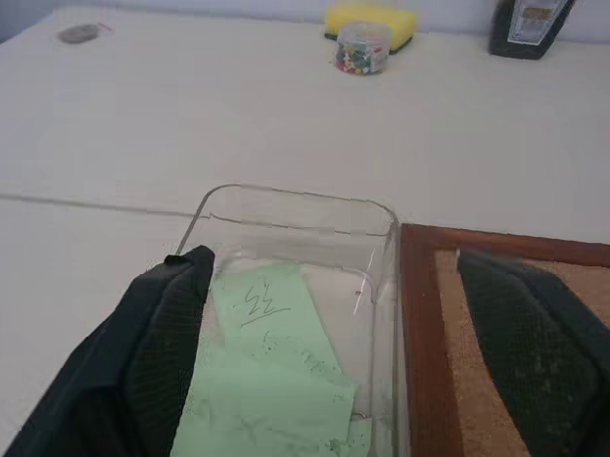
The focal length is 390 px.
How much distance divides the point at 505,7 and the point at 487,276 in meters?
0.48

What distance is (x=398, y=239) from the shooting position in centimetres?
26.3

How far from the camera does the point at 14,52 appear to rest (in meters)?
0.47

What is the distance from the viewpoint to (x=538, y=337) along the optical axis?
0.223ft

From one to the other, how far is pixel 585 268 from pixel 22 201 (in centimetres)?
39.3

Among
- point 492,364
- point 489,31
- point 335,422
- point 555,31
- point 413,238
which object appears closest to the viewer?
point 492,364

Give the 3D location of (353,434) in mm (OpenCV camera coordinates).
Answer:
(23, 96, 178)

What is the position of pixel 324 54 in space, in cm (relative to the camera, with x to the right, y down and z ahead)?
(2.4, -21.4, 47.1)

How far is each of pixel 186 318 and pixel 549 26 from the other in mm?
534

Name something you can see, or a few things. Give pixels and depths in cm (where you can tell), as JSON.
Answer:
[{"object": "clear box", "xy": [295, 198]}, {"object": "green note", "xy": [269, 379], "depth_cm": 19.4}]

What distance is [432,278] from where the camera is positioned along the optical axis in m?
0.22

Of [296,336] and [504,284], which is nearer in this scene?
[504,284]

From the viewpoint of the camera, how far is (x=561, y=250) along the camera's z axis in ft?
0.78

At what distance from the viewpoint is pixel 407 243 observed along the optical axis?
23.3 cm

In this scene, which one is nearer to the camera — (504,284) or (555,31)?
(504,284)

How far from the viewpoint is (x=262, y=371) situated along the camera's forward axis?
0.20 m

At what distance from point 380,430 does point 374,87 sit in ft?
1.11

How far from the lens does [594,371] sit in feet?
0.19
